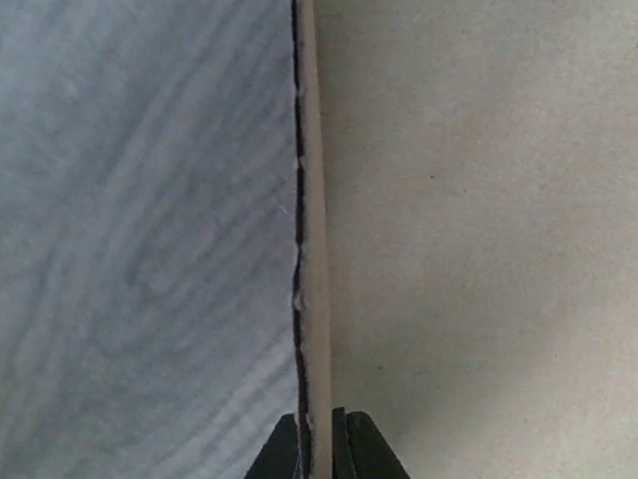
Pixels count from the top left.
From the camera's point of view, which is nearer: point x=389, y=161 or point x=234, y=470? point x=389, y=161
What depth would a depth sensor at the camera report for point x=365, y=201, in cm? 19.8
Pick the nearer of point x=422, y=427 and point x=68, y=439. point x=422, y=427
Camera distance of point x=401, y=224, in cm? 19.3
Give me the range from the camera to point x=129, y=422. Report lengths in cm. 26.8
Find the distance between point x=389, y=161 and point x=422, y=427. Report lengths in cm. 8.9
